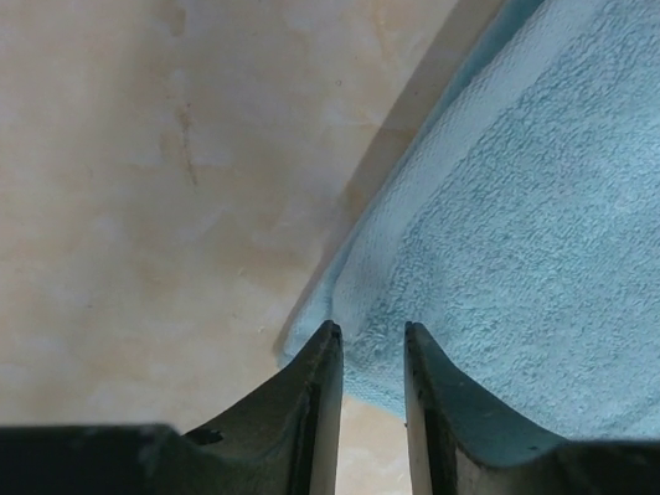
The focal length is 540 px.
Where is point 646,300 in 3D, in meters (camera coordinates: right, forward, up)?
(0.116, 0.186, -0.019)

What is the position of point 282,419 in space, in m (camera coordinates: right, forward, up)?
(-0.007, 0.080, -0.026)

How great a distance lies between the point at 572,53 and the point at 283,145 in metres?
0.087

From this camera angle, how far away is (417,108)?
0.502ft

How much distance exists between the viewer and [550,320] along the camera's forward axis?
184mm

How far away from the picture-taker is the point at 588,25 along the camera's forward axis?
0.482 feet

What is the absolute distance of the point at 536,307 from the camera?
0.181 metres

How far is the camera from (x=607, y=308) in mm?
185

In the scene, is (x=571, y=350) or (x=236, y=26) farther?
(x=571, y=350)

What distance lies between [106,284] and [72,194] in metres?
0.028

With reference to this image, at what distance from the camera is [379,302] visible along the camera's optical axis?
0.567 ft

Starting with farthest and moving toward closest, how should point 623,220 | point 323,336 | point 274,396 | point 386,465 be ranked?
point 386,465
point 623,220
point 323,336
point 274,396

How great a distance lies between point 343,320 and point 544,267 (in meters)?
0.070

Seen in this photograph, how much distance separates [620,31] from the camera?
0.487 feet

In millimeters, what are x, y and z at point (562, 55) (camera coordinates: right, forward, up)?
(67, 150, 55)

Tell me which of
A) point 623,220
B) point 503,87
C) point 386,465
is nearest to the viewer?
point 503,87

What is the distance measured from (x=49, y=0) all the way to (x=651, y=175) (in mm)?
177

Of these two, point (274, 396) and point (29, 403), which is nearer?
point (274, 396)

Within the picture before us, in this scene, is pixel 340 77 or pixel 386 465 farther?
pixel 386 465

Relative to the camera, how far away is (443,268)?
17.1 centimetres

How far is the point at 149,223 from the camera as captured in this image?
0.157 meters

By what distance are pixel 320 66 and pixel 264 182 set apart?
0.036 meters

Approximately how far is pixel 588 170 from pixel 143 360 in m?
0.154
